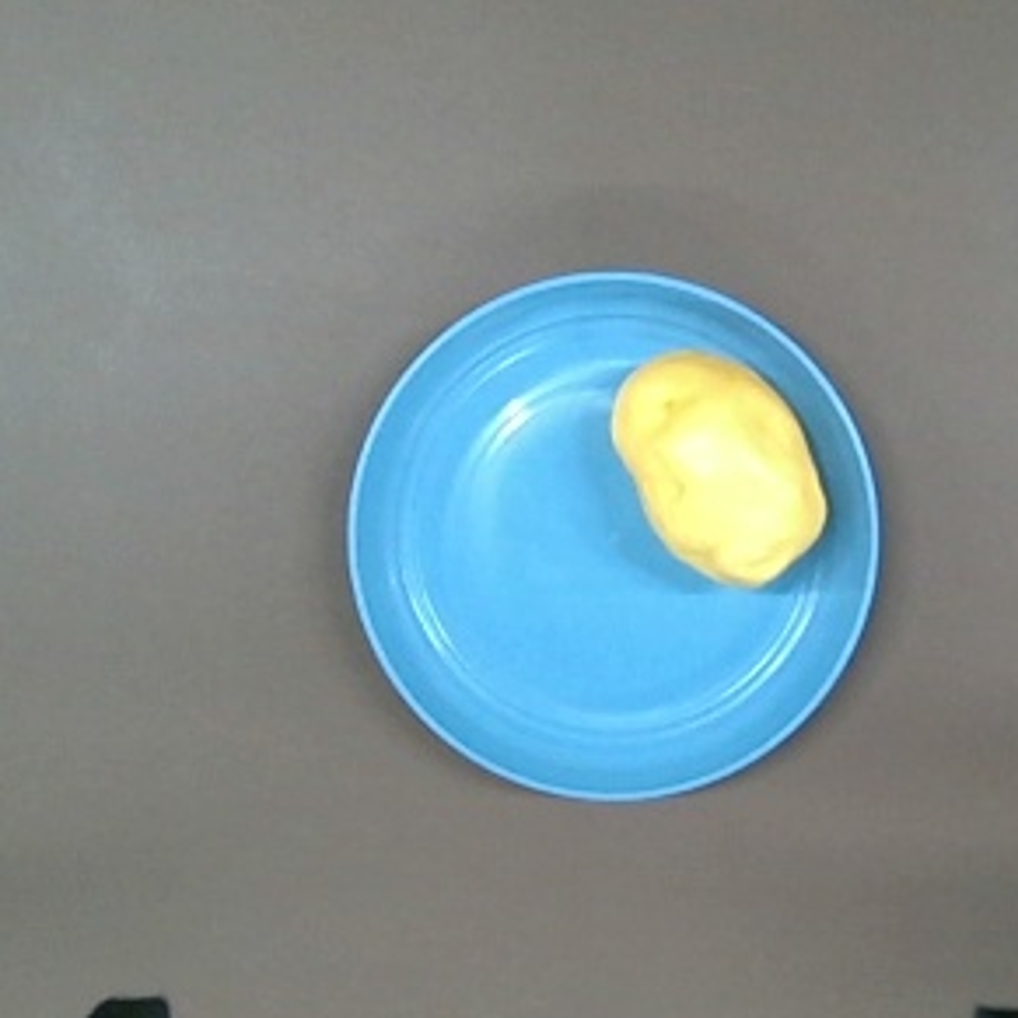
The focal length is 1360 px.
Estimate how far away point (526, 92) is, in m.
0.51
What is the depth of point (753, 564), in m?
0.49
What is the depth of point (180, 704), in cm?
52.8
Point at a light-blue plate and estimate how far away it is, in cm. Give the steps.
Pixel: (543, 634)
Edges: (351, 536), (879, 536)
Apparent size = 879 − 351 = 528 px
Physical size ≈ 19.7 cm
Depth = focal length × physical size ÷ apparent size = 1360 × 19.7 ÷ 528 = 50.7 cm
